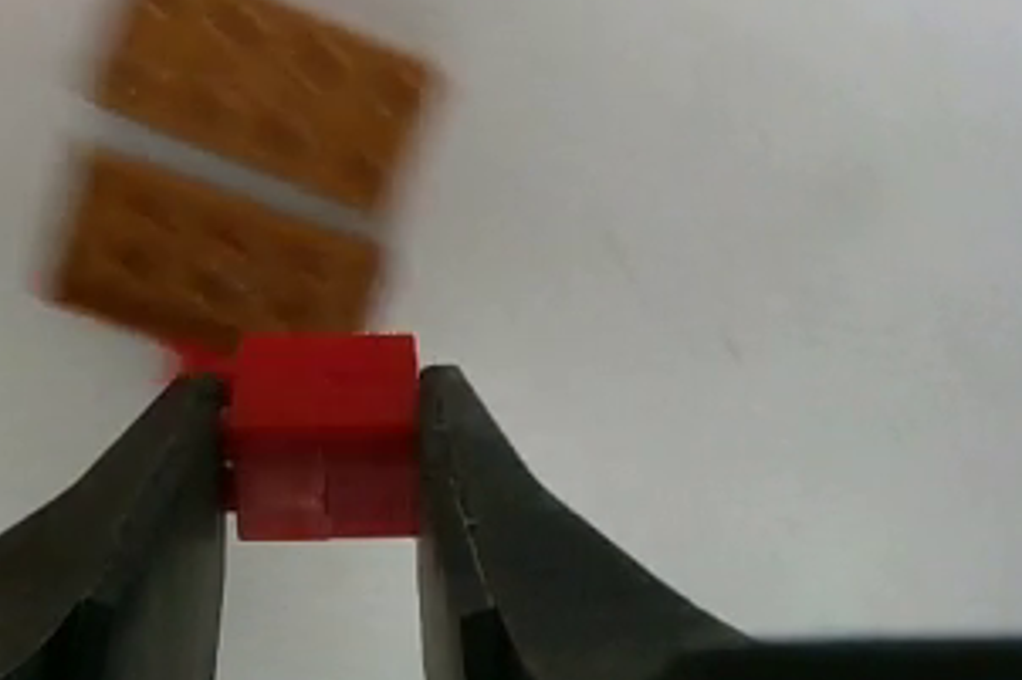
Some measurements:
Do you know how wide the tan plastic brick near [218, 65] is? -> 3.0 cm.
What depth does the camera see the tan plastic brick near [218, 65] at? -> 25.8 cm.
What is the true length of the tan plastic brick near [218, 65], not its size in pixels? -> 6.0 cm.
